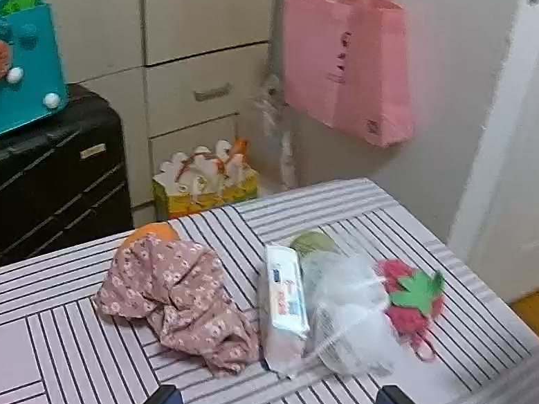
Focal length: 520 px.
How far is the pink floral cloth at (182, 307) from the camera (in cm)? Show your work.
Physical size ≈ 6.9 cm
Endpoints: (162, 346), (213, 249)
Size in pixels = √((213 − 162)² + (346 − 249)²) = 110 px
Distance = focal length × physical size ÷ size in pixels = 520 × 6.9 ÷ 110 = 32.6 cm
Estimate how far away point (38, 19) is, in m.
0.675
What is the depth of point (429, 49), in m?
0.822
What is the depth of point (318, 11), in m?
0.923
